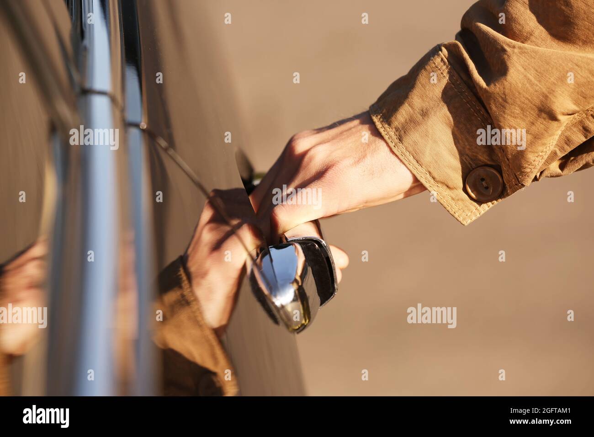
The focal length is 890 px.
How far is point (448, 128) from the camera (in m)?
0.497
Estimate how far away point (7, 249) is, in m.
0.338
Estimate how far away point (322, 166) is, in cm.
50.4
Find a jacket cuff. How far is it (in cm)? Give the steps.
Location: (441, 132)
Opposite edges: (409, 72), (481, 213)
Size in pixels = √((481 - 409)² + (213 - 72)²) = 158 px
Actual size ≈ 8.9 cm
Depth = focal length × actual size / size in pixels = 890 × 8.9 / 158 = 50.1 cm
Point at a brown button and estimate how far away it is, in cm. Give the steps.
Location: (484, 184)
Opposite edges: (466, 182), (502, 187)
Size in pixels = √((502 - 466)² + (187 - 182)²) = 36 px
Actual size ≈ 2.1 cm
Depth = focal length × actual size / size in pixels = 890 × 2.1 / 36 = 51.9 cm
